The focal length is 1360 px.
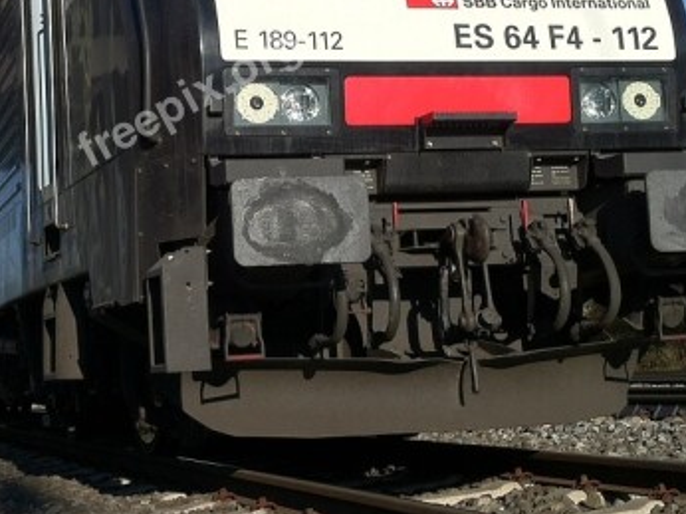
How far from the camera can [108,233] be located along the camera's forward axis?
6.46 metres

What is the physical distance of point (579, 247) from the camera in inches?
242

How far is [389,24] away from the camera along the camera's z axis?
5.98 m

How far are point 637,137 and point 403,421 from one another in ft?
5.45

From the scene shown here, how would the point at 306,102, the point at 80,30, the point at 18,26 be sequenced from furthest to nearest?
1. the point at 18,26
2. the point at 80,30
3. the point at 306,102

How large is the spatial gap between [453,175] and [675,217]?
37.2 inches

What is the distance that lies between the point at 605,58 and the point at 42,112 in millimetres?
3388

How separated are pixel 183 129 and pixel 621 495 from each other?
266 centimetres

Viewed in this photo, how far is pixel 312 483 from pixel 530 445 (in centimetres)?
278

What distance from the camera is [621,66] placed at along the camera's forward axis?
6.30m

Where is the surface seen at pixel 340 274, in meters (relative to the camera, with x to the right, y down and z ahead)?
(-0.01, 0.07, 5.73)

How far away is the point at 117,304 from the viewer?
629cm

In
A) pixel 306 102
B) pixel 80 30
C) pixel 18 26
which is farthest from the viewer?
pixel 18 26

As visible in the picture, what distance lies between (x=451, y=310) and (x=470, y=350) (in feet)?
0.93

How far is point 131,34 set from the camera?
6043mm

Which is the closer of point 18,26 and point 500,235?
point 500,235

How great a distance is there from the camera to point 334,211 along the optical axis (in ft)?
17.9

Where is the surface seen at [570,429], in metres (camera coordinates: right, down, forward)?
(1.67, 1.27, 10.35)

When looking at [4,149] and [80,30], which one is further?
[4,149]

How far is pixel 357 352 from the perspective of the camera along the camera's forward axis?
6.29m

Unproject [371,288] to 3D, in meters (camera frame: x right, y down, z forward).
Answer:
(0.12, 0.14, 6.02)

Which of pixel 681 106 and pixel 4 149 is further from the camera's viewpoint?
pixel 4 149

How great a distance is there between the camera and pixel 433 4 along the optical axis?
6.08m
